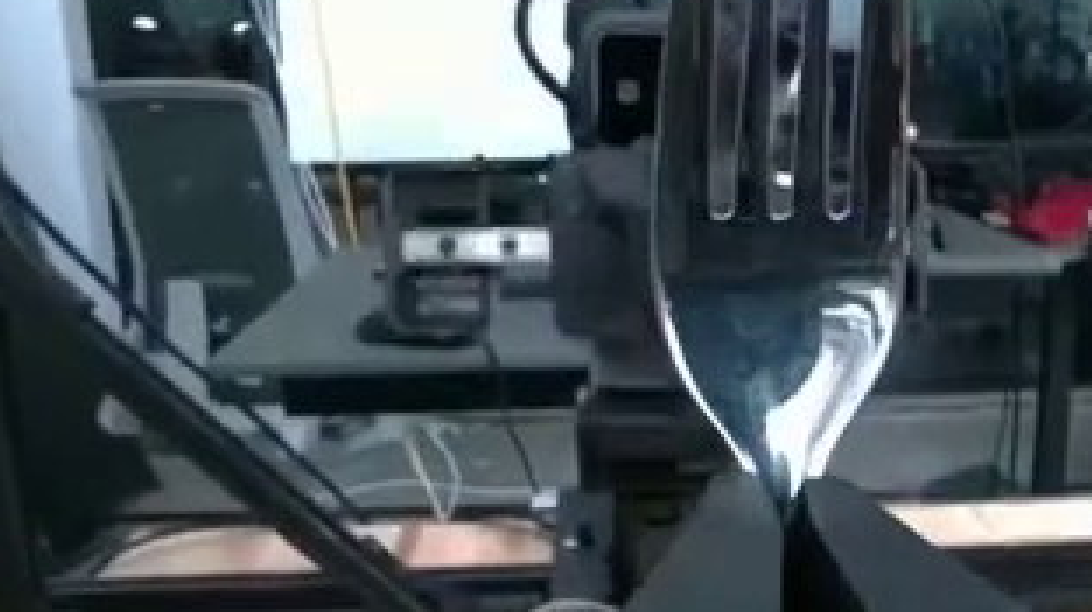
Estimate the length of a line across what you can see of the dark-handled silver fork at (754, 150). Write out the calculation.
Physical size: about 2.5 cm
Endpoints: (659, 150), (904, 150)
Apparent size = 904 - 659 = 245 px
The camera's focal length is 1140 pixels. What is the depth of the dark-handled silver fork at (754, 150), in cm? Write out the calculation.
Distance = focal length * physical size / apparent size = 1140 * 2.5 / 245 = 11.6 cm
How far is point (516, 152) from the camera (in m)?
3.221
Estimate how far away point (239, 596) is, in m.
0.667
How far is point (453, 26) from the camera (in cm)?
312.7
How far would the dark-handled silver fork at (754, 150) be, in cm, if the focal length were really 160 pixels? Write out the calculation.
Distance = focal length * physical size / apparent size = 160 * 2.5 / 245 = 1.6 cm
